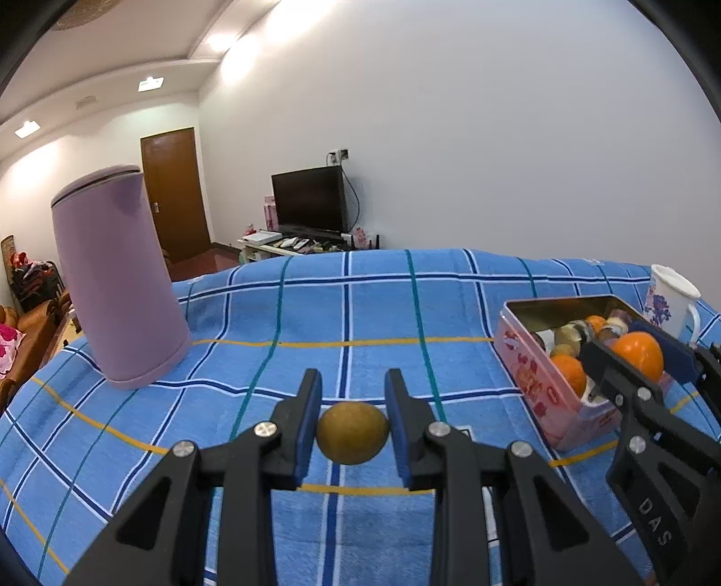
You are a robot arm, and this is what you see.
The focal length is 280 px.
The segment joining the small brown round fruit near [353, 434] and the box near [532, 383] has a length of 17.3 cm.
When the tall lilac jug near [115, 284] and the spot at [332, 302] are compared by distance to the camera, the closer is the tall lilac jug near [115, 284].
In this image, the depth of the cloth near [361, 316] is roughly 30.4 cm.
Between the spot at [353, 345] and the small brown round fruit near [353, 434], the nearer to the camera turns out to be the small brown round fruit near [353, 434].
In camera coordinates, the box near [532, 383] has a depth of 18.4 cm.
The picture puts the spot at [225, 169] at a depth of 290.2 cm.
